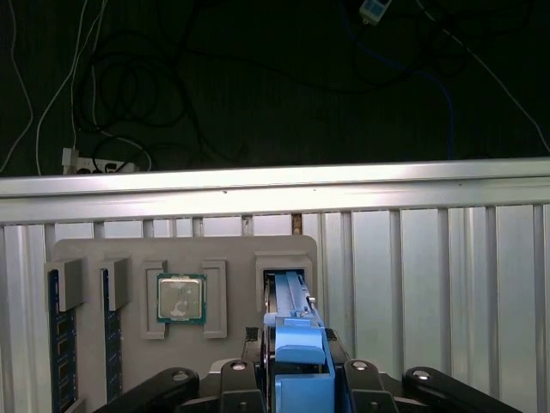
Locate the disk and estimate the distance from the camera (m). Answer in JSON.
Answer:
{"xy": [290, 303], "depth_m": 0.169}

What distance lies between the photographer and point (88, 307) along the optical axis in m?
0.263

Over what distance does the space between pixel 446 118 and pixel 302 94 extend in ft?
1.563

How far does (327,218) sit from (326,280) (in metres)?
0.051

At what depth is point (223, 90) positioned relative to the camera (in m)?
1.090

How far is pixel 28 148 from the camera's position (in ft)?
3.607

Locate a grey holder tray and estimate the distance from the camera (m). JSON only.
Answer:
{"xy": [233, 259], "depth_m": 0.265}

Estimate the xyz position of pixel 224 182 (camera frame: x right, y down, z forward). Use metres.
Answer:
(-0.040, -0.022, 0.272)

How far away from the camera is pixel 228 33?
1085 mm

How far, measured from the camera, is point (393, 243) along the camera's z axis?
0.276m

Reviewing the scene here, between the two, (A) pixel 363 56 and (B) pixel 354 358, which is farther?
(A) pixel 363 56

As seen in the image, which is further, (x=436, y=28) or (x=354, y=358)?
(x=436, y=28)

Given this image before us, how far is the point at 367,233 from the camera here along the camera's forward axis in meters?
0.275

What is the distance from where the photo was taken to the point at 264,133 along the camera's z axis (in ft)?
3.587

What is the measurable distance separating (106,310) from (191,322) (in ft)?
0.200

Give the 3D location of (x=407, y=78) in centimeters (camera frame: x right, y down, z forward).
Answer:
(43.2, -43.0, 109.9)

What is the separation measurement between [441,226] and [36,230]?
327mm

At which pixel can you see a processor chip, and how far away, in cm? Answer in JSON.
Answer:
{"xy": [181, 298], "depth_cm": 25.3}

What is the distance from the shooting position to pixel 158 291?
0.254 metres
